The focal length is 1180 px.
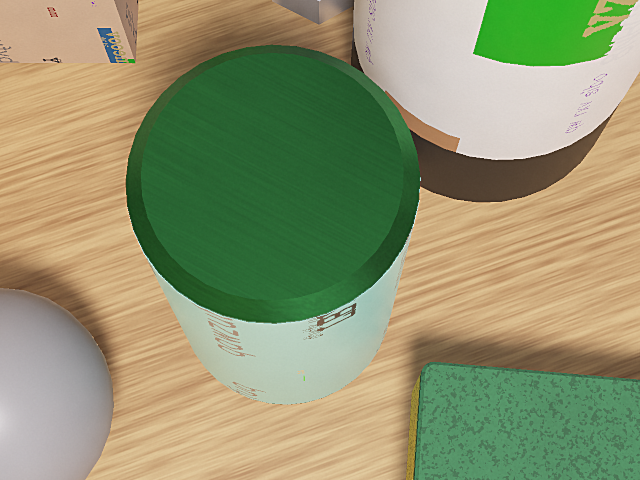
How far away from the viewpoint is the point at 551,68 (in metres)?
0.289

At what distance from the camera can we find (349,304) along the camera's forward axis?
258 millimetres

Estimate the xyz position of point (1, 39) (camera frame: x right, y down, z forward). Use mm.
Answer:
(-103, -65, 384)

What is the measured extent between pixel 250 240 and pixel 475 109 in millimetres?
91

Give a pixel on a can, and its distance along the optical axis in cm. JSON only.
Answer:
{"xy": [276, 216], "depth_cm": 25.8}

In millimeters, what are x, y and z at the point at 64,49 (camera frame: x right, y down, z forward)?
(-84, -63, 391)

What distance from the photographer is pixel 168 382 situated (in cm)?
37.0

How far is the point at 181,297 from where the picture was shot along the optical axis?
0.857 feet

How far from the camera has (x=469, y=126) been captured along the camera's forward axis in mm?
329

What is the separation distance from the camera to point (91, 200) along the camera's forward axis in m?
0.387

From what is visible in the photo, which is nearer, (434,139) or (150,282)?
(434,139)

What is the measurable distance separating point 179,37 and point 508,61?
15.3 cm

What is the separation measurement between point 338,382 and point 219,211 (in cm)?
10.8

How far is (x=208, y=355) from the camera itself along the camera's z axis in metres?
0.324

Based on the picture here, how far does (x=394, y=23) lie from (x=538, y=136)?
0.191 feet

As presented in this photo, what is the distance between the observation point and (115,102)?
0.397 m

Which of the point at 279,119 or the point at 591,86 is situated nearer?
the point at 279,119

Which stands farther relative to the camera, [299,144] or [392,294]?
[392,294]
